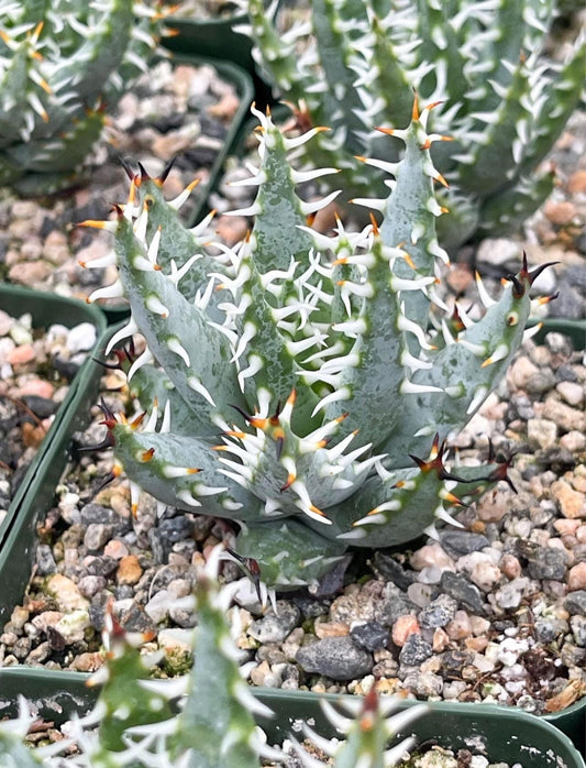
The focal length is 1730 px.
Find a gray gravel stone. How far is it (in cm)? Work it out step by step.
Location: (335, 658)
Edges: (297, 654), (372, 662)
Span in the image = sqrt((372 - 297)^2 + (662 - 654)^2) = 75 px
Physical span: about 1.3 cm
Distance from the camera = focal length * physical span / span in the image = 1730 * 1.3 / 75 = 30.0 cm
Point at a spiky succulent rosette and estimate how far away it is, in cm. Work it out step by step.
Location: (303, 365)
Edges: (254, 111), (350, 544)
Span in the image = sqrt((350 - 254)^2 + (544 - 111)^2) = 444 px
Physical span: about 7.7 cm
Distance from the camera = focal length * physical span / span in the image = 1730 * 7.7 / 444 = 30.0 cm
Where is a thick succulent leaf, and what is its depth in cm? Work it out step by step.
Location: (177, 331)
Edges: (118, 221), (223, 410)
Span in the image = sqrt((223 - 118)^2 + (410 - 221)^2) = 216 px
Physical span: about 3.7 cm
Distance from the camera = focal length * physical span / span in the image = 1730 * 3.7 / 216 = 29.6 cm
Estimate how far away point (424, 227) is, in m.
0.308
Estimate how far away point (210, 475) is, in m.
0.301
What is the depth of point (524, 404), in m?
0.360
